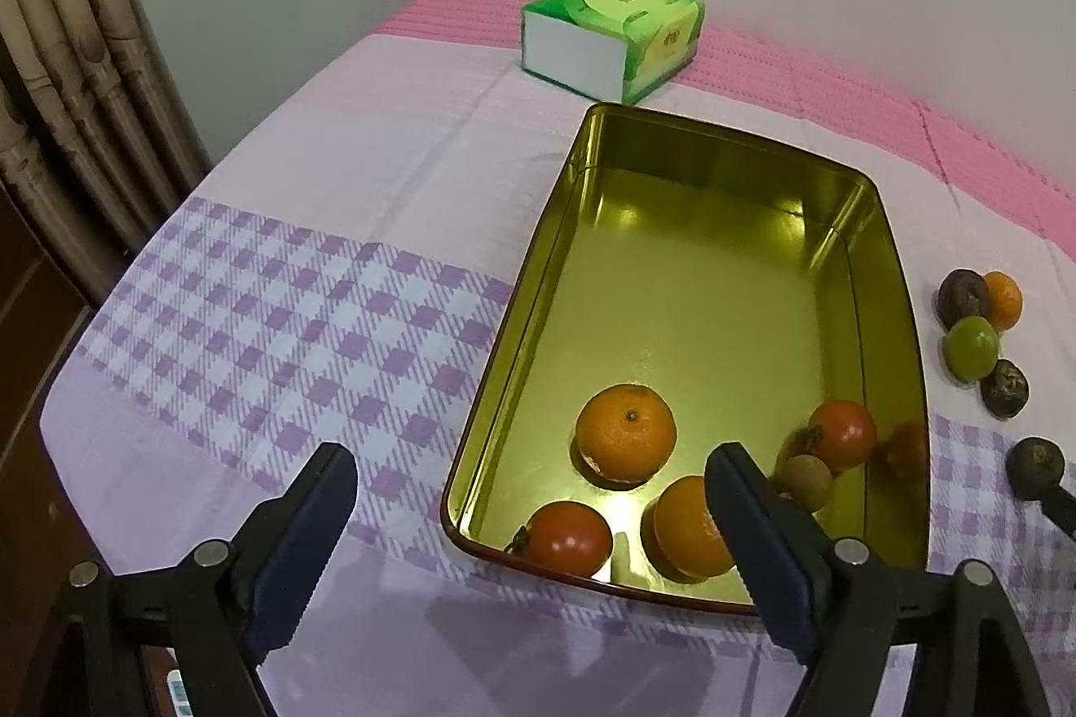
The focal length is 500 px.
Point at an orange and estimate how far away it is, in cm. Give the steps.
Position in the image: (626, 437)
Edge pixels: (590, 469), (661, 397)
Size in the image = √((661 - 590)² + (469 - 397)²) = 101 px
Physical size ≈ 3.8 cm
Depth = focal length · physical size / size in the image = 500 · 3.8 / 101 = 18.8 cm
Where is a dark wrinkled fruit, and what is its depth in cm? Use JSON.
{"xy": [962, 297], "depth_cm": 22.3}
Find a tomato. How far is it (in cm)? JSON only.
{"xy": [567, 536], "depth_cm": 15.6}
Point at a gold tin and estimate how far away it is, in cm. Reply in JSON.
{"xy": [717, 268], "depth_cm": 25.7}
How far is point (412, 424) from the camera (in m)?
0.21
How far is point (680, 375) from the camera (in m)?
0.22
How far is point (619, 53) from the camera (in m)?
0.31
